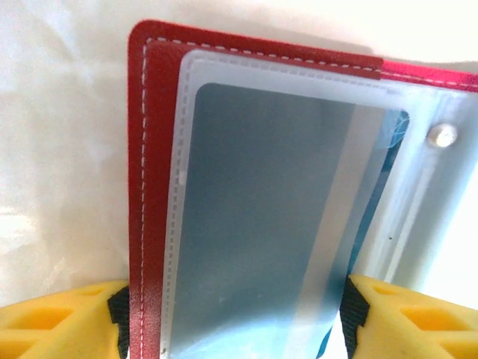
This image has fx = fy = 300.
Input: gap between jaw tips and the card holder at x=152, y=149? Roughly is fine. Tell me briefly.
Output: About 52 millimeters straight-line.
